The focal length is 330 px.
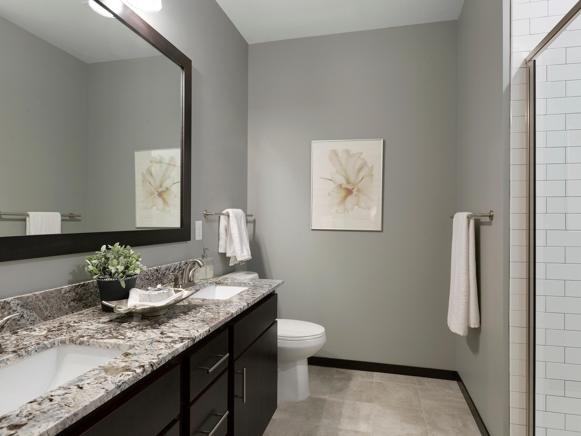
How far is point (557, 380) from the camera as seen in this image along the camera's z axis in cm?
133

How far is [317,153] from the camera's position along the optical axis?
8.58 ft

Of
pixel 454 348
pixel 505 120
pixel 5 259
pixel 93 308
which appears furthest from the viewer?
pixel 454 348

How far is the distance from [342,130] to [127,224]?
1713 mm

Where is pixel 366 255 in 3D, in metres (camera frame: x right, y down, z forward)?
(0.59, 0.29, 2.54)

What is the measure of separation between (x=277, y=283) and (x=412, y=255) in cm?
117

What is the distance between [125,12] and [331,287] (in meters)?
2.11

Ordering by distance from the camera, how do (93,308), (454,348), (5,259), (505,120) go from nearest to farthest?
(5,259) → (93,308) → (505,120) → (454,348)

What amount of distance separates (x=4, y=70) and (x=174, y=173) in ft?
2.68

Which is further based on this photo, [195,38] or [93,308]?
[195,38]

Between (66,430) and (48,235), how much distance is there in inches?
28.5

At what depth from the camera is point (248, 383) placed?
1.47 meters

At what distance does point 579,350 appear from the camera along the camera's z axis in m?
1.24

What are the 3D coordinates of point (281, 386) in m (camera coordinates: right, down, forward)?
(-0.05, 1.08, 2.15)

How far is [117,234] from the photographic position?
1.43 m

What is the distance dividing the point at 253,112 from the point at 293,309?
1.65m

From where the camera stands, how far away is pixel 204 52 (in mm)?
2075

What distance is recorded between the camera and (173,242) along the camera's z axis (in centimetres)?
178

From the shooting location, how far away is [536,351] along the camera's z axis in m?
1.42

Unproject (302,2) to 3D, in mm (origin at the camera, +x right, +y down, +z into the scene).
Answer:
(82, -1446, 2228)

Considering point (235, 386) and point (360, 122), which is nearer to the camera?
point (235, 386)

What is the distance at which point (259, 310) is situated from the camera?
5.22 feet

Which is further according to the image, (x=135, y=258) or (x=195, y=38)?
(x=195, y=38)
